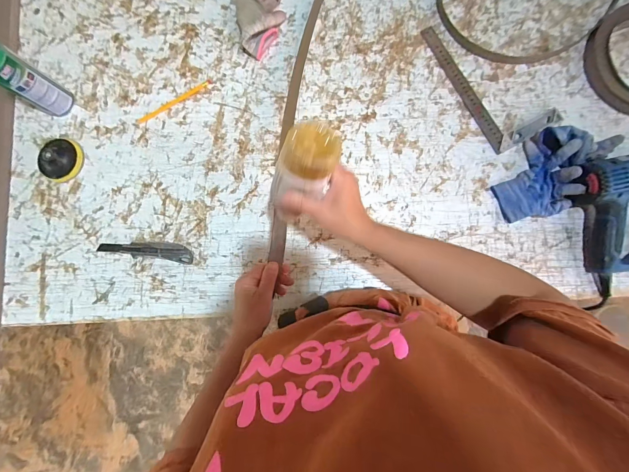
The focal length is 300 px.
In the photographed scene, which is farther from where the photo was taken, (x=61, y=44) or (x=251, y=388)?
(x=61, y=44)

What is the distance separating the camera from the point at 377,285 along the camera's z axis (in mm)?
548

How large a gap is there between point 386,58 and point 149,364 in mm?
1366

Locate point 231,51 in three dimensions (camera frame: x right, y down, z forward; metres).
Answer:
(-0.172, -0.383, 0.626)

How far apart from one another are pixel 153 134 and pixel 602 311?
1.398 meters

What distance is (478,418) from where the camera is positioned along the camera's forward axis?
0.187 meters

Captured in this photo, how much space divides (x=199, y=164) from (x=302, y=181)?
0.344 m

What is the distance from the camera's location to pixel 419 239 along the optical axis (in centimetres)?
37.5

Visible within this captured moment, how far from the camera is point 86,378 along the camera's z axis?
1236mm

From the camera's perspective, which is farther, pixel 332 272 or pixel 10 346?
pixel 10 346

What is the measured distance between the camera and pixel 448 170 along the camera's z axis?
1.868 ft

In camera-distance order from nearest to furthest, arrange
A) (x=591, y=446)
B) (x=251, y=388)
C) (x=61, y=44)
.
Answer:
(x=591, y=446) < (x=251, y=388) < (x=61, y=44)

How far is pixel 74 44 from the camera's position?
64.5cm

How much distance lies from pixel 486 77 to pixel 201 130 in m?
0.569

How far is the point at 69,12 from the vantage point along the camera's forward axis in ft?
2.150

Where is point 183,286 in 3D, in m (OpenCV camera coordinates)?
(-0.245, 0.094, 0.564)

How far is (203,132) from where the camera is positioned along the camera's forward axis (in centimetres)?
60.1

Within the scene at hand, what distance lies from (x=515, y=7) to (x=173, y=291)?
2.845 feet

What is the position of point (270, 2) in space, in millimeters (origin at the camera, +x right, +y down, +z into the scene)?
(-90, -482, 622)

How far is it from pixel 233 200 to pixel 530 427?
52.5cm

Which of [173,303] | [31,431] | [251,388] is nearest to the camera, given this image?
[251,388]

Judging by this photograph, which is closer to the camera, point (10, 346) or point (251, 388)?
point (251, 388)

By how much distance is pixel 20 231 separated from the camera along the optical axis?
580mm
